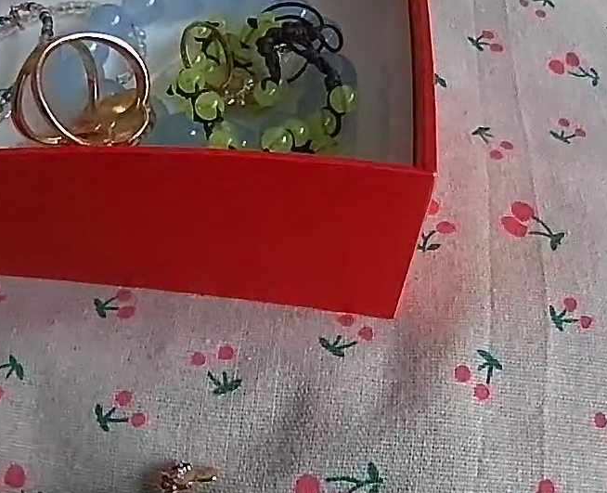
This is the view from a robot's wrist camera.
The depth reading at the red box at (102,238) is 12.2 centimetres.
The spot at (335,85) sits 11.1 centimetres from the camera.
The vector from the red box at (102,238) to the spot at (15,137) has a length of 3.7 centimetres.
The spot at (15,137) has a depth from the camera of 12.7 centimetres.
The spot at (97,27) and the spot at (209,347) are 8.8 centimetres apart.
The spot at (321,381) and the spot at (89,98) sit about 8.2 centimetres from each other.
